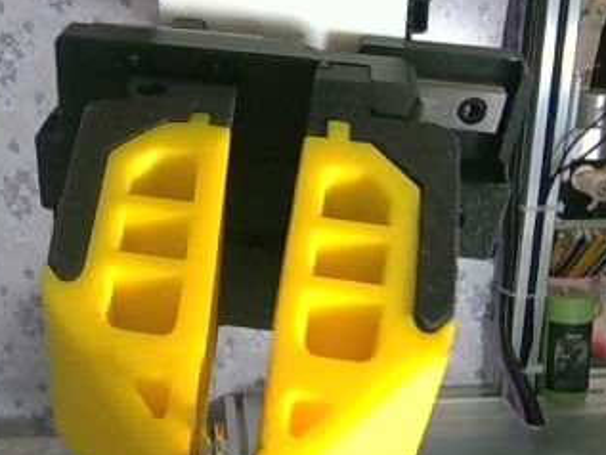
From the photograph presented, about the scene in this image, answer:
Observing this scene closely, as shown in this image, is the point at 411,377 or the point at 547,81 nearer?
the point at 411,377

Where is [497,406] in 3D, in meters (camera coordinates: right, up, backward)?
(0.192, -0.180, -0.783)

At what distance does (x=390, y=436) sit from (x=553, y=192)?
0.66 metres

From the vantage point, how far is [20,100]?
674 mm

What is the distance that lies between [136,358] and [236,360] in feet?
2.27

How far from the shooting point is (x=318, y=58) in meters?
0.14

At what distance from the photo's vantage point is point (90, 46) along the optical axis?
14.1cm

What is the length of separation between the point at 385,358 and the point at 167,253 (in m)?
0.04

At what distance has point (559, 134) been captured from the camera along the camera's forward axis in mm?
713

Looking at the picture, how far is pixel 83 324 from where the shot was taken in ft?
0.34

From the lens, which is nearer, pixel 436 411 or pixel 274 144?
pixel 274 144

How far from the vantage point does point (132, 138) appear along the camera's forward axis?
0.13m

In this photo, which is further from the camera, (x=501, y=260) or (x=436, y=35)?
(x=501, y=260)

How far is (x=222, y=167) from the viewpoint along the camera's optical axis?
0.405 feet

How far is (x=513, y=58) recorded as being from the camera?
16.0cm

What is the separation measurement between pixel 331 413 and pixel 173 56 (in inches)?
3.03

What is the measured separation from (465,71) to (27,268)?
25.50 inches

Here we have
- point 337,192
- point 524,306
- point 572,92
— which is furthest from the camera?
point 524,306

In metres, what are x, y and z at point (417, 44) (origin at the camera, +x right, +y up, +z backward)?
(0.023, 0.038, -0.161)

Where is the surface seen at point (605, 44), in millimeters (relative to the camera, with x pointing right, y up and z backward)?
(261, 160, -699)

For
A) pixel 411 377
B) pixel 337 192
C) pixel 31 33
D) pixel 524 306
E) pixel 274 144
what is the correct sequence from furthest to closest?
pixel 524 306 > pixel 31 33 > pixel 274 144 > pixel 337 192 > pixel 411 377

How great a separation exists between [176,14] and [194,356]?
0.09 metres

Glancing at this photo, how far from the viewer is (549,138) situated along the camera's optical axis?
28.08 inches
